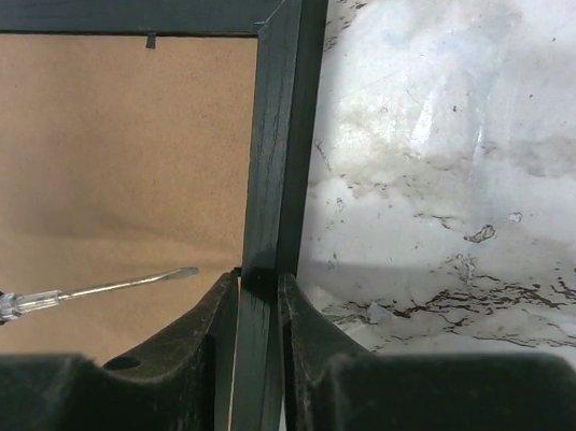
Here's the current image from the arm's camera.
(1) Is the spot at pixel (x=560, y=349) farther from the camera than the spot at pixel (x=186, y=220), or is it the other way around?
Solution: The spot at pixel (x=186, y=220)
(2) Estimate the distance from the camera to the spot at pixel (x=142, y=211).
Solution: 7.4 inches
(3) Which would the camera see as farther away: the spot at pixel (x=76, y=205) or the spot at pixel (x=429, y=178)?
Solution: The spot at pixel (x=76, y=205)
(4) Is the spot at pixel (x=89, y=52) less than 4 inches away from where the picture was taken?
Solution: No
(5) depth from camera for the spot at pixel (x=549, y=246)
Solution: 4.4 inches
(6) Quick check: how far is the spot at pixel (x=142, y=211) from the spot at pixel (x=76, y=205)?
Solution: 2.0 inches
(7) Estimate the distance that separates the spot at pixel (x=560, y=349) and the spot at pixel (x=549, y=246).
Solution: 1.1 inches
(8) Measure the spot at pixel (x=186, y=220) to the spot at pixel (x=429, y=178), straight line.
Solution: 3.8 inches
